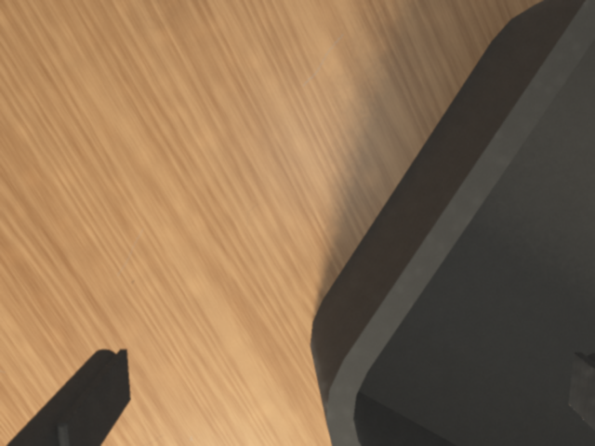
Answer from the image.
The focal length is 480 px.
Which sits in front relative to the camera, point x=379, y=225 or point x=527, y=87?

point x=527, y=87

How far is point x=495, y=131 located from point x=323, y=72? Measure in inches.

2.3 inches

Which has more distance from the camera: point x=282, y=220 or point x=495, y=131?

point x=282, y=220

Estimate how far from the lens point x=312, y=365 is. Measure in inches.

6.5 inches

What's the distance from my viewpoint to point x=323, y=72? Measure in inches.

5.8 inches

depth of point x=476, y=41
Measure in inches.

5.8 inches

